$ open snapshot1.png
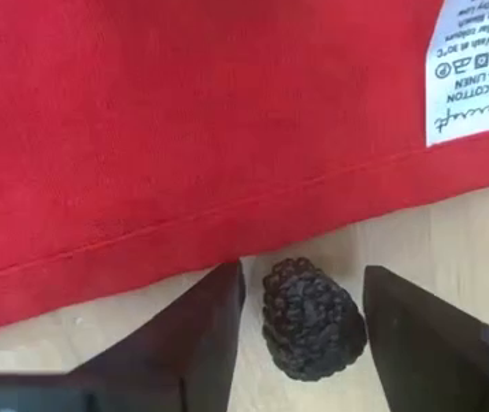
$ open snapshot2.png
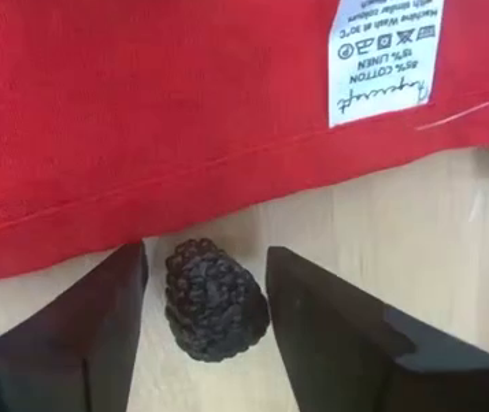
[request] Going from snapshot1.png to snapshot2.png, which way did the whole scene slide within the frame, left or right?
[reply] left
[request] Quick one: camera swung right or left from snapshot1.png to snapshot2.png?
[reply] right
